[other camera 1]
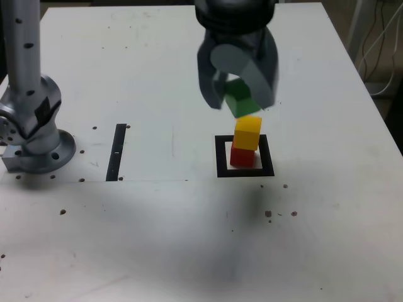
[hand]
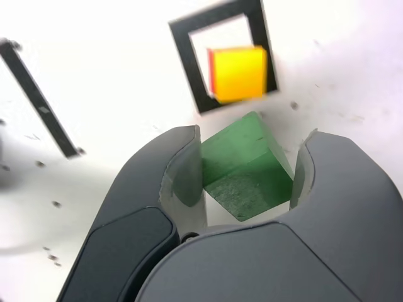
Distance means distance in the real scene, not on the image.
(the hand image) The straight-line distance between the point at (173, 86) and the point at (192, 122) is 4.8 centimetres.
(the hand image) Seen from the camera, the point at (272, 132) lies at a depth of 30.7 centimetres.
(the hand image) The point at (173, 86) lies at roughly 28.4 centimetres from the camera.
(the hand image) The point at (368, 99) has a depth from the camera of 28.6 centimetres.
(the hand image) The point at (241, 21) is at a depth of 25.4 centimetres.
